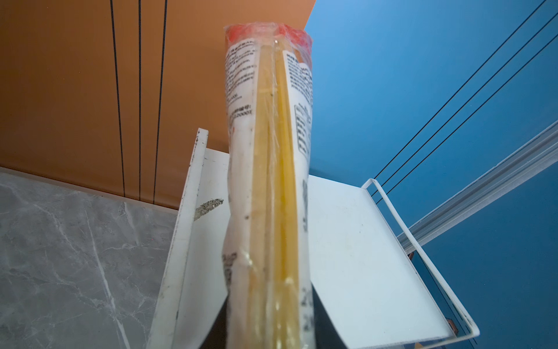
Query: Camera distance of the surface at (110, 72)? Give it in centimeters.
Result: 34.5 cm.
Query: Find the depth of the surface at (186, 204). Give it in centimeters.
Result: 15.6 cm.
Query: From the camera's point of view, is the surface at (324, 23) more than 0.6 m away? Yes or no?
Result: No.
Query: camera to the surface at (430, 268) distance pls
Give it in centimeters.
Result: 23.4 cm.
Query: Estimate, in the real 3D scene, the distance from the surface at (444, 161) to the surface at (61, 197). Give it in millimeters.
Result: 914 mm.
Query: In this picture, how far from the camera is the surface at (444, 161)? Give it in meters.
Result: 0.480 m.
